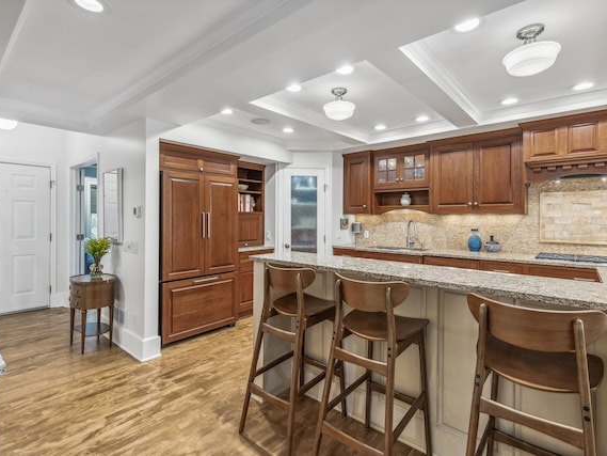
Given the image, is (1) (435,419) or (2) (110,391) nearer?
(1) (435,419)

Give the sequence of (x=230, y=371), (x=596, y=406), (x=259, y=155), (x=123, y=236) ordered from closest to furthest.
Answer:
(x=596, y=406), (x=230, y=371), (x=123, y=236), (x=259, y=155)

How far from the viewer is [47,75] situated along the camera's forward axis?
8.88ft

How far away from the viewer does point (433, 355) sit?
73.3 inches

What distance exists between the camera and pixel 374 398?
2168mm

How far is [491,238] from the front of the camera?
4172 millimetres

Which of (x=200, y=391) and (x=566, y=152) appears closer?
(x=200, y=391)

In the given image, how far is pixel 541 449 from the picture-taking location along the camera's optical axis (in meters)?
1.50

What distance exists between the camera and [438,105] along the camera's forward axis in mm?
3091

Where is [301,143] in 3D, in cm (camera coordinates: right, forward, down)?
(-2, 495, -125)

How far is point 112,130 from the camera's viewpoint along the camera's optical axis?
3847 mm

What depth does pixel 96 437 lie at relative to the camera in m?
2.18

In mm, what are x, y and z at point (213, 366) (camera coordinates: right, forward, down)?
(-837, 3159, 1304)

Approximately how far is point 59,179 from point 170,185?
275 centimetres

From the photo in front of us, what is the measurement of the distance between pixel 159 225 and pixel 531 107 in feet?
13.4

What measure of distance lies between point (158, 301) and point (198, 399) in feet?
4.30

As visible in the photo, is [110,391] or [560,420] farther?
[110,391]

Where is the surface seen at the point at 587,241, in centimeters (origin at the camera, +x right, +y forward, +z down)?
(314, 355, 15)

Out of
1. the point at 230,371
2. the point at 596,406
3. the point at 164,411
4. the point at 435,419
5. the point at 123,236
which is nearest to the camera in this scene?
the point at 596,406

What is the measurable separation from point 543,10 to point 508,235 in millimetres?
2831

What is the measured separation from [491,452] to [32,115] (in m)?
4.58

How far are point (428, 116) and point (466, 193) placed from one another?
110 cm

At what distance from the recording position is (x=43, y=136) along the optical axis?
504cm
